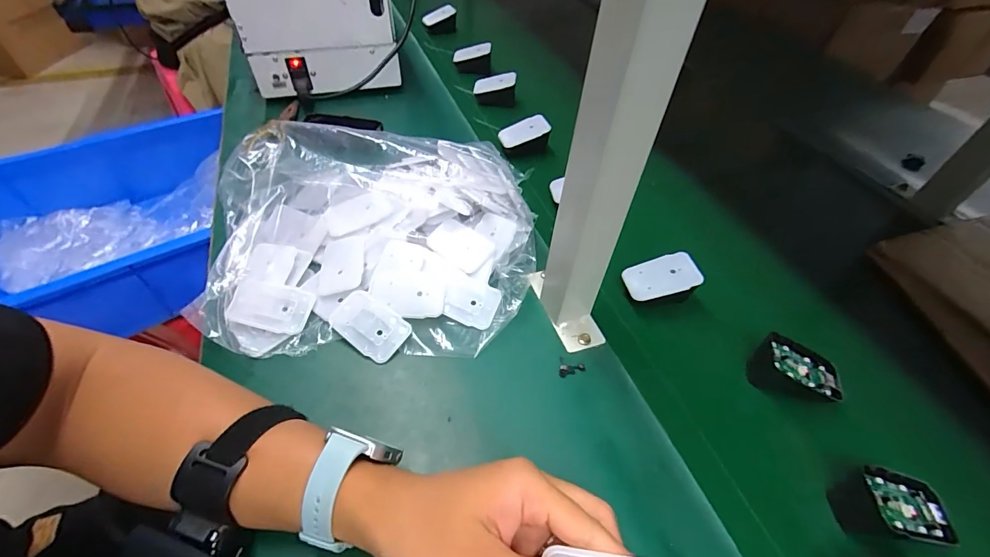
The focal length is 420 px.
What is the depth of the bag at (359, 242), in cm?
43.8
